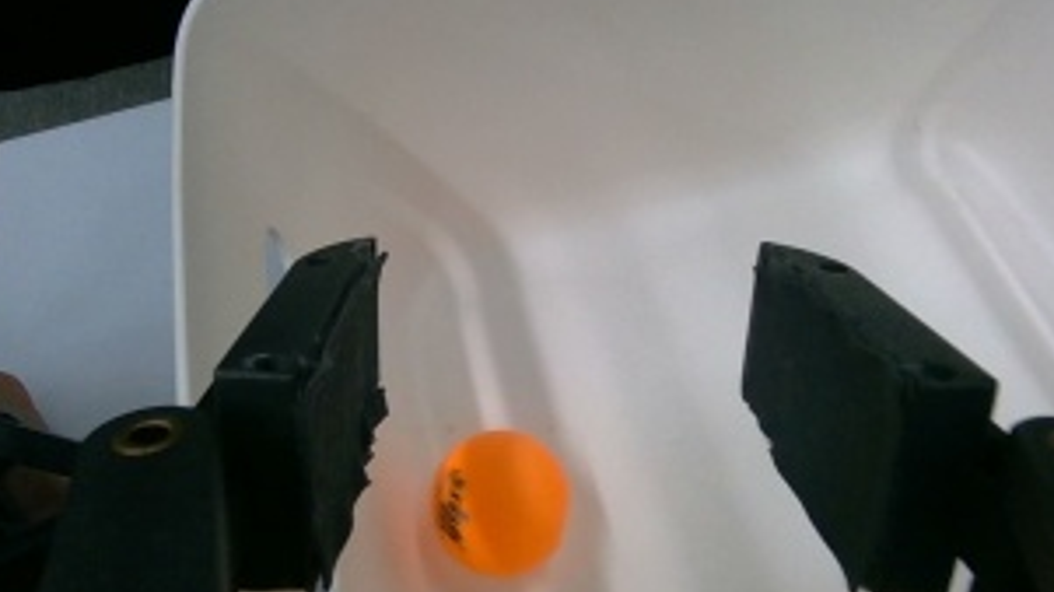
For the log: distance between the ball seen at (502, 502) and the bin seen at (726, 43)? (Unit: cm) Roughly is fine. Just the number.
15
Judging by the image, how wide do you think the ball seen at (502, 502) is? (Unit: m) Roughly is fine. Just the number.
0.04
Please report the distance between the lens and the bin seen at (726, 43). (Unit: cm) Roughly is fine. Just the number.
23
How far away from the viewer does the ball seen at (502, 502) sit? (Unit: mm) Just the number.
223
